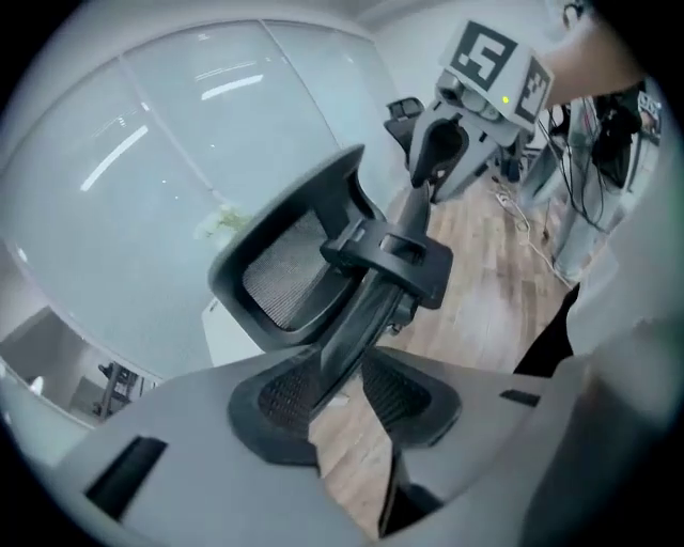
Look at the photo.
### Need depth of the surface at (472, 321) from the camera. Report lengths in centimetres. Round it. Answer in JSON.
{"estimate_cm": 80}

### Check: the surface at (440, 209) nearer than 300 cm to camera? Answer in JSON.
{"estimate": true}

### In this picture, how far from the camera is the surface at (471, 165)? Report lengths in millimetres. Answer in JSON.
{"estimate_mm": 118}

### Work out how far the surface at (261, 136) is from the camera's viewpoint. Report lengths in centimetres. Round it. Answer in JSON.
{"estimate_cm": 76}

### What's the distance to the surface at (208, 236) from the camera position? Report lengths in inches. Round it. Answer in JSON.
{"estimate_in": 22}

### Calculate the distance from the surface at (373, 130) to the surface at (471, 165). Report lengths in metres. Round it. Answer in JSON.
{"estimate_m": 2.00}

